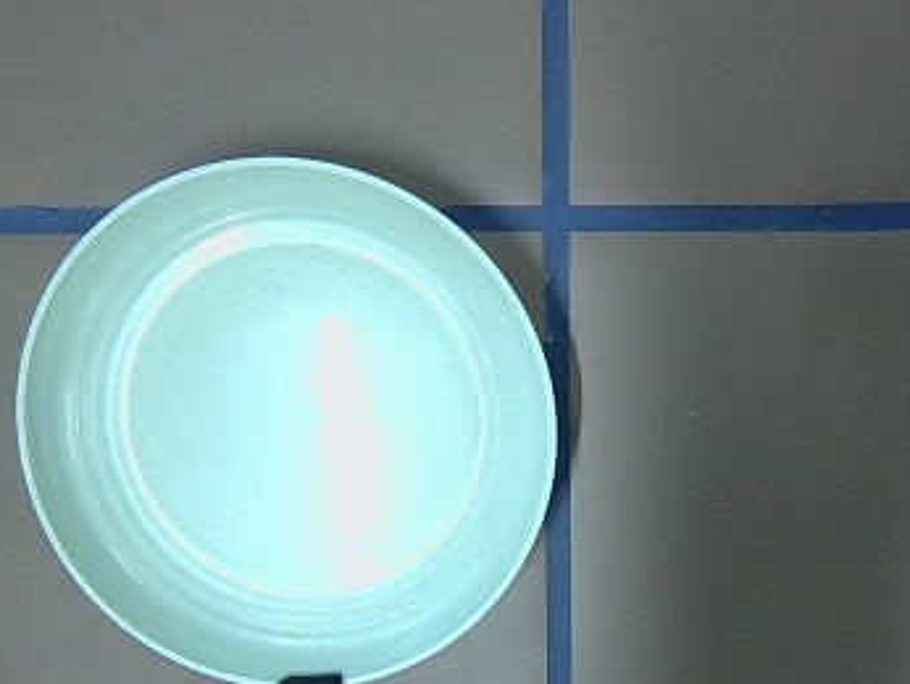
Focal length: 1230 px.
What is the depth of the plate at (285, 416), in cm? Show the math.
Real size ≈ 19.7 cm
Opposite edges: (20, 429), (553, 412)
Size in pixels = √((553 − 20)² + (429 − 412)²) = 533 px
Depth = focal length × real size / size in pixels = 1230 × 19.7 / 533 = 45.5 cm
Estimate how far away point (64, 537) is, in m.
0.462
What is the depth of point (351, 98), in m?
0.450
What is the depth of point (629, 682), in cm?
48.9
